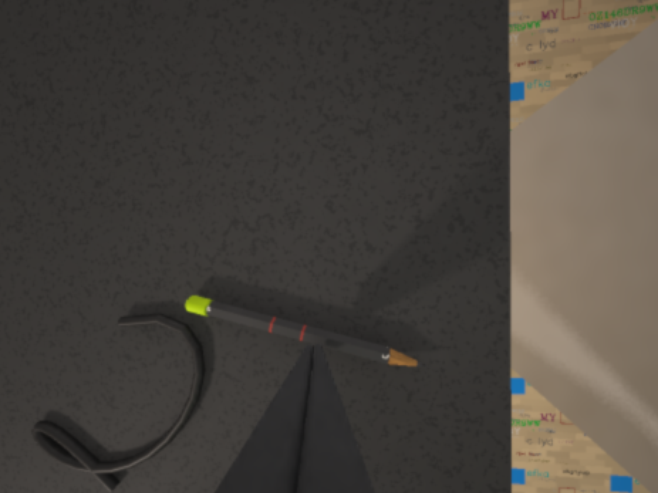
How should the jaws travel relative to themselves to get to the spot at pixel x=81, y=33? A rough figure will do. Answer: left: 13 centimeters, up: 15 centimeters and forward: 8 centimeters
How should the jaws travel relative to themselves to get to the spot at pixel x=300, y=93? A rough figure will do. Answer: left: 1 centimeter, up: 12 centimeters and forward: 5 centimeters
